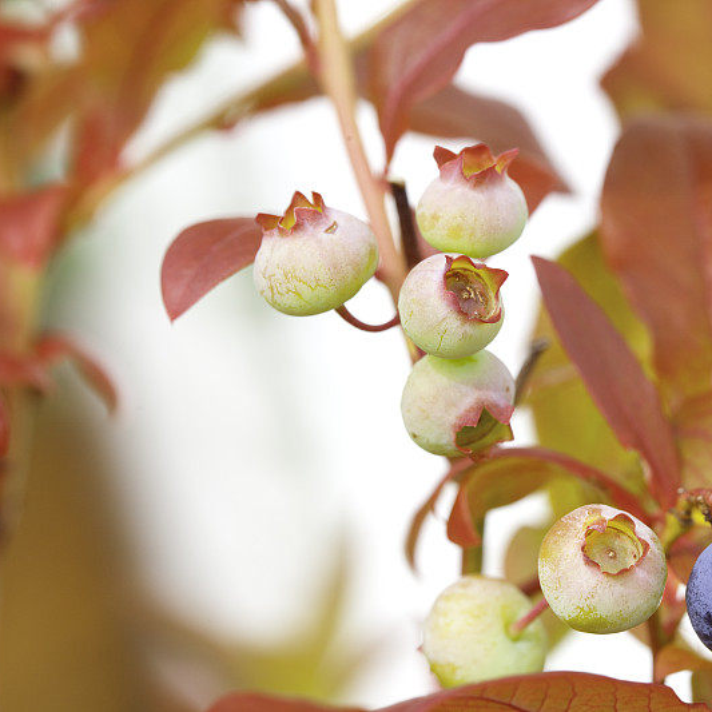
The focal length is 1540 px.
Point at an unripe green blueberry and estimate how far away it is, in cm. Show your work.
Pixel: (601, 569)
Endpoints: (552, 526), (652, 613)
Size in the image = √((652 − 552)² + (613 − 526)²) = 133 px
Physical size ≈ 1.3 cm
Depth = focal length × physical size ÷ size in the image = 1540 × 1.3 ÷ 133 = 15.1 cm
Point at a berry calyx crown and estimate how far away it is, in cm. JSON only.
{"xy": [473, 163], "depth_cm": 15.3}
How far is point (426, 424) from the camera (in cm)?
15.2
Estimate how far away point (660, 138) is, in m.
0.219
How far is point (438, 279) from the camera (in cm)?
14.6
